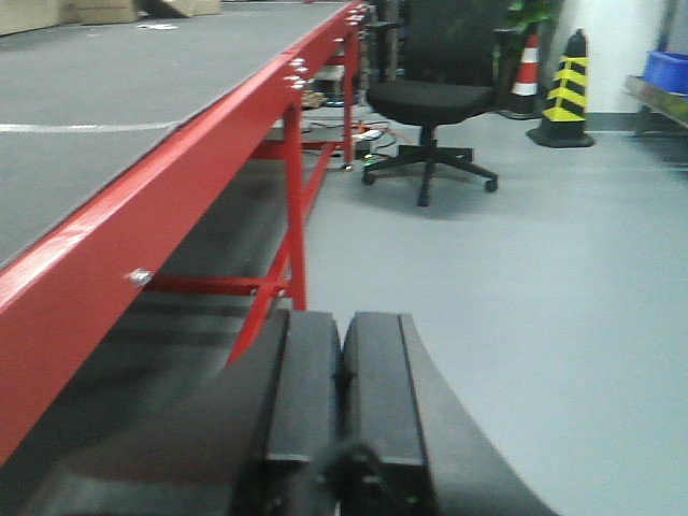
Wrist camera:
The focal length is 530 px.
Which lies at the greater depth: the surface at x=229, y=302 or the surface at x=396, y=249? surface at x=396, y=249
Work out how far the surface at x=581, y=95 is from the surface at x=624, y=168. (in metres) 0.50
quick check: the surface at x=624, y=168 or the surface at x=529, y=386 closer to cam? surface at x=529, y=386
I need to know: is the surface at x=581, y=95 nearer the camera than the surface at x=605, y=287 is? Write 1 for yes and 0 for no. 0
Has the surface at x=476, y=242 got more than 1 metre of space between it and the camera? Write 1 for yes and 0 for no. 1
